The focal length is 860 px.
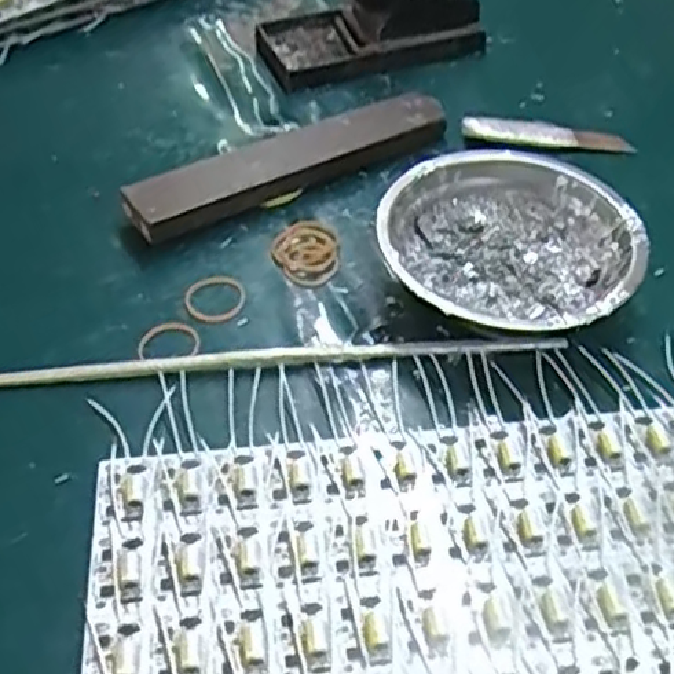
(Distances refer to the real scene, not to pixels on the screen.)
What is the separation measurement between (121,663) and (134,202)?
24.0 cm

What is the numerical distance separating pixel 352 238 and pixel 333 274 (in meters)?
0.033

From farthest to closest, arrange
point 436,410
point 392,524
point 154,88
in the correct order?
point 154,88 > point 436,410 > point 392,524

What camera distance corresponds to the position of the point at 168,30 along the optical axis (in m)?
0.607

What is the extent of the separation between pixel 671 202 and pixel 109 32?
1.271 ft

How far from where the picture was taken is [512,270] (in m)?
0.441

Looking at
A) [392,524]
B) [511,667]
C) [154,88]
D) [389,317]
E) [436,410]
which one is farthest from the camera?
[154,88]

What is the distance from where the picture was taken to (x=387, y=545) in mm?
343

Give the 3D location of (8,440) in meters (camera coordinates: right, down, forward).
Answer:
(-0.143, 0.045, 0.382)

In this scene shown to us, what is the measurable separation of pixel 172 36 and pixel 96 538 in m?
0.386

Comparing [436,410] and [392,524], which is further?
[436,410]

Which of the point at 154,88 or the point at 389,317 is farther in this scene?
the point at 154,88

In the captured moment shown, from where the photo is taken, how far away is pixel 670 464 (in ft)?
1.209

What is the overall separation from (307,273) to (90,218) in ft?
0.417

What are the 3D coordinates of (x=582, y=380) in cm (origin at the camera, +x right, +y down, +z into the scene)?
(11.4, 2.0, 40.0)

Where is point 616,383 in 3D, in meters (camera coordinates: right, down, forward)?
(0.130, 0.021, 0.399)

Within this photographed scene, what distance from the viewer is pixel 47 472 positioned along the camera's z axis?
1.208ft

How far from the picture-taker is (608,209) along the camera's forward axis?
1.411 ft

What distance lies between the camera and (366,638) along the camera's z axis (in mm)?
318

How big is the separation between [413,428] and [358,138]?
0.196m

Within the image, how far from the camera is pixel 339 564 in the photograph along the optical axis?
0.338 meters

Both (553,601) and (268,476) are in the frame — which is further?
(268,476)

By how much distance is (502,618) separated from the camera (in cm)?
32.4
